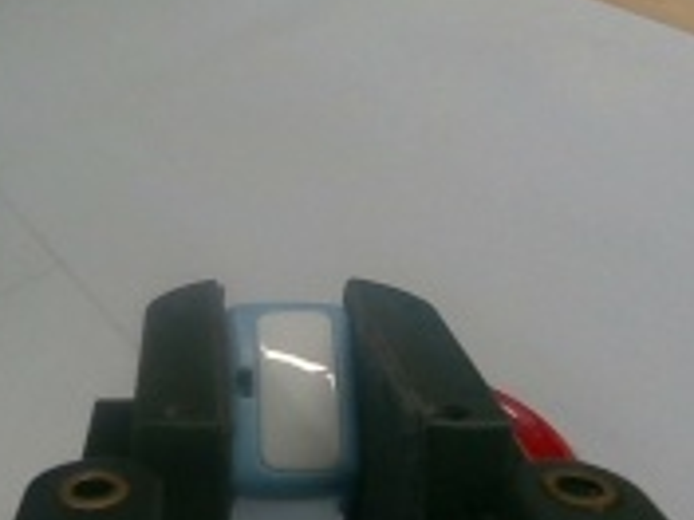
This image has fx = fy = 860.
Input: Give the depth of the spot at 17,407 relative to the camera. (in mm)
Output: About 245 millimetres.
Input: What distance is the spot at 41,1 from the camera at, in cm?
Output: Around 44.7 centimetres.
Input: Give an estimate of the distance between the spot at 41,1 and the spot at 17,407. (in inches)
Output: Around 11.1 inches, point to point.
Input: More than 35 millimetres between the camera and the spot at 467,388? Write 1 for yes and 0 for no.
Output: 1
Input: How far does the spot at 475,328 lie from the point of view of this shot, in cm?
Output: It's roughly 27.6 centimetres from the lens.
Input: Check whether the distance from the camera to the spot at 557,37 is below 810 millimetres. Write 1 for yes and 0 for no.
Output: 1
